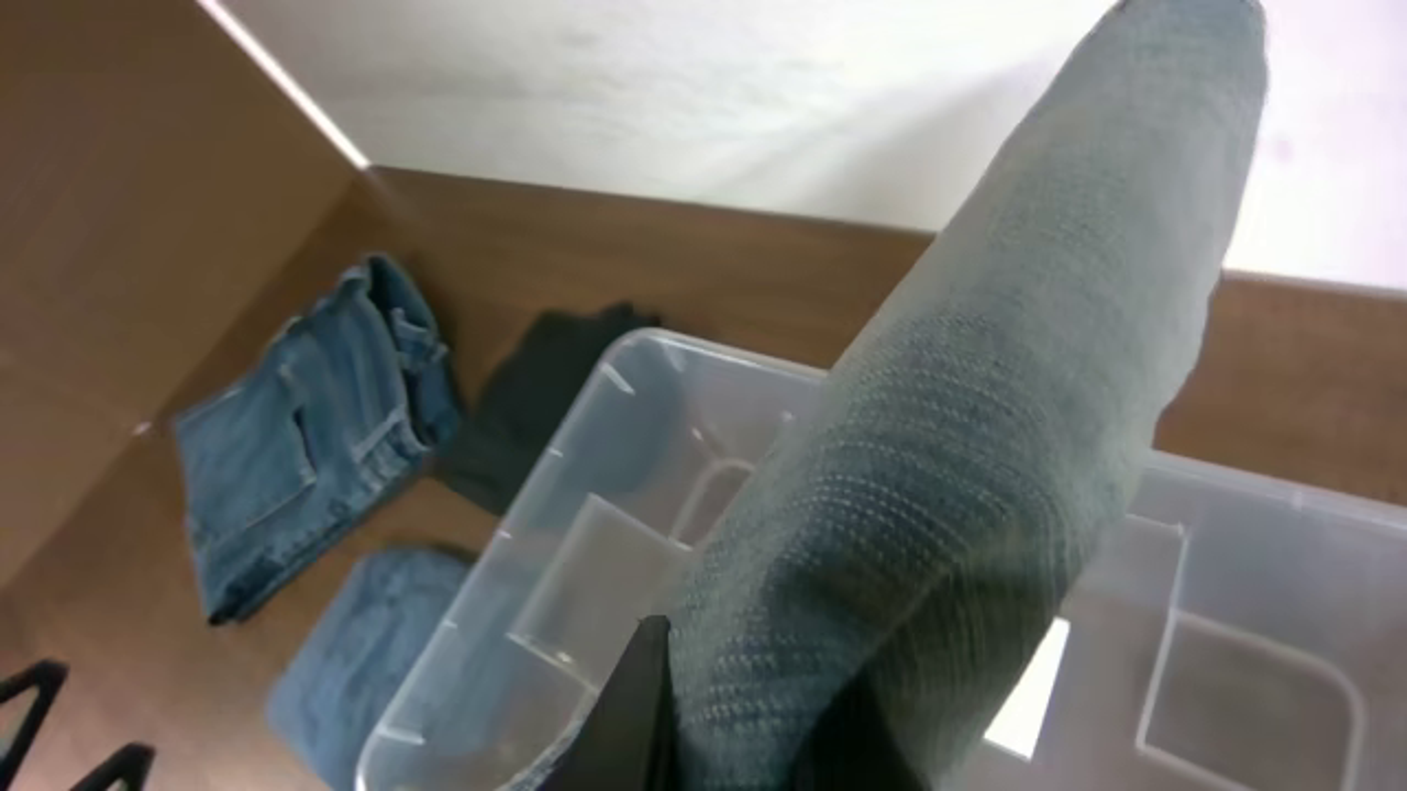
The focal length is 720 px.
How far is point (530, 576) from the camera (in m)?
0.386
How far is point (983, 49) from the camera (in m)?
0.405
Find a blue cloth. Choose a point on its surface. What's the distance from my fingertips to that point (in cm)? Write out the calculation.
Where the fingertips would meet: pixel (695, 654), depth: about 9.5 cm
Blue cloth: pixel (304, 442), depth: about 63.1 cm
Ahead = object depth - fingertip depth = 63.1 - 9.5 = 53.6 cm
Right of the fingertips: about -34.9 cm
Down from the fingertips: about 1.0 cm
Straight-line distance = sqrt(ahead^2 + right^2 + down^2) = sqrt(53.6^2 + (-34.9)^2 + 1.0^2) = 64.0 cm
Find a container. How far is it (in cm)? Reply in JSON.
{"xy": [1214, 680], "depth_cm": 33.6}
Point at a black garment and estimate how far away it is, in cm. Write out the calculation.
Location: (491, 453)
Opposite edges: (458, 491), (609, 307)
Apparent span = sqrt((609 - 458)^2 + (491 - 307)^2) = 238 px
Physical span: about 19.5 cm
Depth = focal length * physical span / apparent span = 720 * 19.5 / 238 = 59.0 cm
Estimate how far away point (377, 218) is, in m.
0.874
